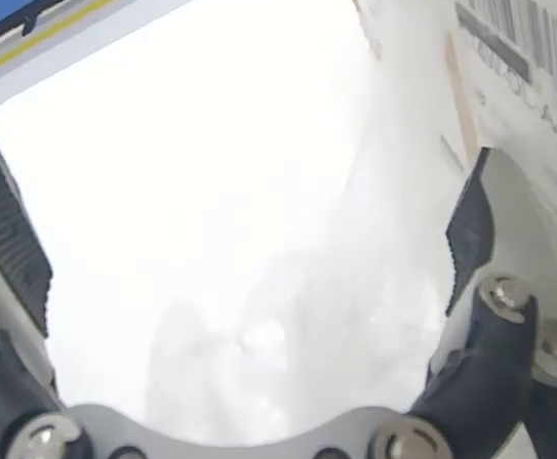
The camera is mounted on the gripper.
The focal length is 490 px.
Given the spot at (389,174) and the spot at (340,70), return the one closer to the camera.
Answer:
The spot at (389,174).
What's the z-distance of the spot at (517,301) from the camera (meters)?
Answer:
0.090 m.
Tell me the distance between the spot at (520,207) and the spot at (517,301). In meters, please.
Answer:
0.026 m.
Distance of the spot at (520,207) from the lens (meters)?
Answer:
0.107 m.
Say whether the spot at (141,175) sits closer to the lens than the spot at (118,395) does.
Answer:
No.
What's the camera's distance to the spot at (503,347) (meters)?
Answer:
0.083 m.
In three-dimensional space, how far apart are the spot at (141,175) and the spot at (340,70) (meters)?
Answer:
0.123 m.
